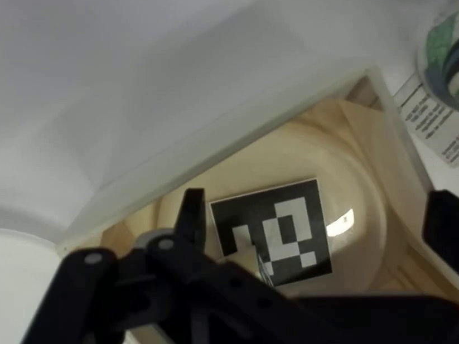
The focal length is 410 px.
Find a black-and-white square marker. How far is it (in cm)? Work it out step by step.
Location: (270, 219)
Edge pixels: (221, 249), (324, 225)
Apparent size = √((324 − 221)² + (249 − 225)²) = 106 px
Physical size ≈ 5.5 cm
Depth = focal length × physical size ÷ apparent size = 410 × 5.5 ÷ 106 = 21.3 cm
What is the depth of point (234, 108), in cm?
19.5
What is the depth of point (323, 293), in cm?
22.1
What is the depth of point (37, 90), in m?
0.186
